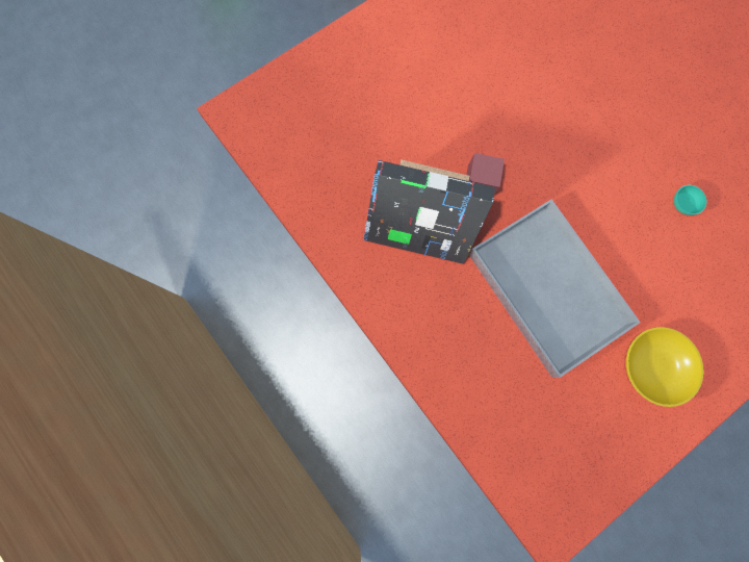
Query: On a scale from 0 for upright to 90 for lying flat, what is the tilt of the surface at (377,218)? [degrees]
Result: 22
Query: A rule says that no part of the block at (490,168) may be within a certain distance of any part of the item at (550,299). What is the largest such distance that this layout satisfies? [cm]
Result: 5.6
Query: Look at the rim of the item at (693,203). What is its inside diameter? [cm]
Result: 4.6
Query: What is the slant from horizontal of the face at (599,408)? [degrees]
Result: 0
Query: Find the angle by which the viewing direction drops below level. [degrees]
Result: 79
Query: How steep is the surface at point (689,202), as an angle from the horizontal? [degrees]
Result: 1
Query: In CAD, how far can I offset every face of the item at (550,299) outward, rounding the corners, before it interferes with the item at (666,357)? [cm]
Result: 1.3
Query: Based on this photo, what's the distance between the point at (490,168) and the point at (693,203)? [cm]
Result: 35.1
